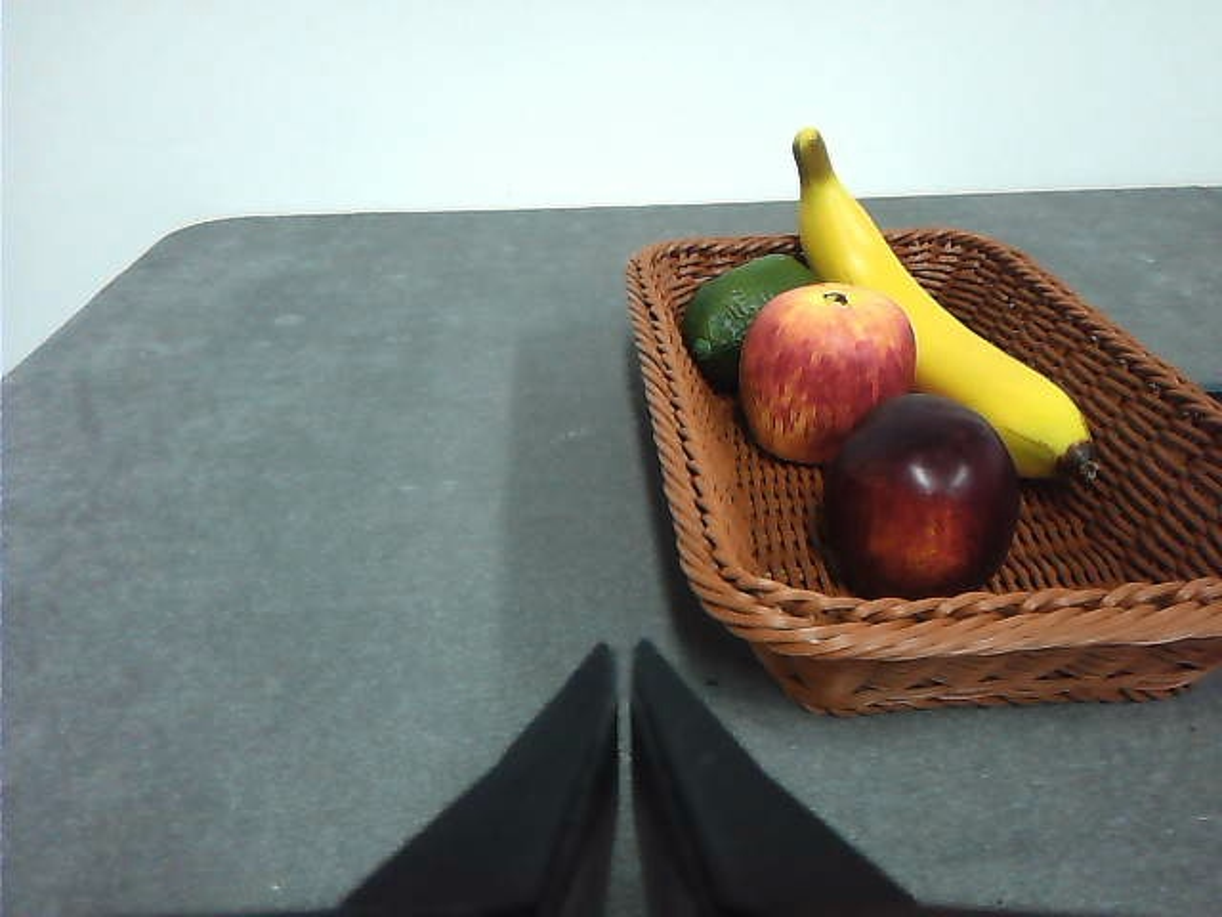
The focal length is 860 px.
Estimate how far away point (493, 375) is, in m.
0.454
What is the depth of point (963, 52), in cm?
67.5
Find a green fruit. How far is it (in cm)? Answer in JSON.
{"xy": [718, 316], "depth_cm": 39.3}
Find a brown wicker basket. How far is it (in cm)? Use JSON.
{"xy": [1100, 610], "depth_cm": 21.4}
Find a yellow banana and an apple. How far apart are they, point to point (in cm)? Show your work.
Yellow banana: at (965, 367), depth ≈ 35.6 cm
Apple: at (829, 348), depth ≈ 32.4 cm
Offset in the image plane ≈ 6.3 cm
Depth offset = 35.6 - 32.4 = 3.2 cm
Total distance = √(offset in the image plane² + depth offset²) = √(6.3² + 3.2²) = 7.1 cm
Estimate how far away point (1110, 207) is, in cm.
70.5
